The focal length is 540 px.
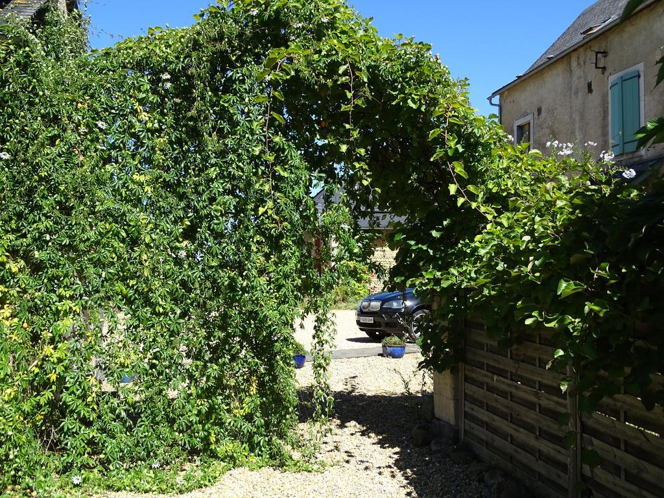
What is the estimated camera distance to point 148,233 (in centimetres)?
421

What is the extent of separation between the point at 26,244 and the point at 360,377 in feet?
17.5

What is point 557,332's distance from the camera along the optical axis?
313 cm

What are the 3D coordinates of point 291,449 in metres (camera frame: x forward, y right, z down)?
(4.78, -0.36, 1.77)

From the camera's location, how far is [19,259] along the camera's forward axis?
3.98 metres

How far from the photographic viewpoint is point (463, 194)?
451 centimetres

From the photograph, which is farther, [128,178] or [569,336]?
[128,178]

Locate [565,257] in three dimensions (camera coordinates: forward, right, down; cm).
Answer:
(314, 136, 5)

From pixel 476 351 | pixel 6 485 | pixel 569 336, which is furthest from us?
pixel 476 351

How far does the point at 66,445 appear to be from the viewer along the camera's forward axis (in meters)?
4.05

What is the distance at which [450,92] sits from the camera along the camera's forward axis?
4.50 metres

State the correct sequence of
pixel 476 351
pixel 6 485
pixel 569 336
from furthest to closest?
1. pixel 476 351
2. pixel 6 485
3. pixel 569 336

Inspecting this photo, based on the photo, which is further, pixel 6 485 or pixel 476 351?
pixel 476 351

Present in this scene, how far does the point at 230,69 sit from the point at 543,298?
3125 millimetres

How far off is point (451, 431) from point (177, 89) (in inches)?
153

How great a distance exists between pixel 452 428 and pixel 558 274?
8.07 ft

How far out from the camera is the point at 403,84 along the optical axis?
4.52 metres

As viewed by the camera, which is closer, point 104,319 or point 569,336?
point 569,336

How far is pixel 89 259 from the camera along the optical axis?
4062 millimetres

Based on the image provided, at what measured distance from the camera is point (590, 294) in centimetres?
297

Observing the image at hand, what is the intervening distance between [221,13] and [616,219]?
134 inches

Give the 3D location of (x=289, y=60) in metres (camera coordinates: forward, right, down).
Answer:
(4.57, -0.36, -1.59)

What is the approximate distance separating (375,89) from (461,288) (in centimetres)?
187
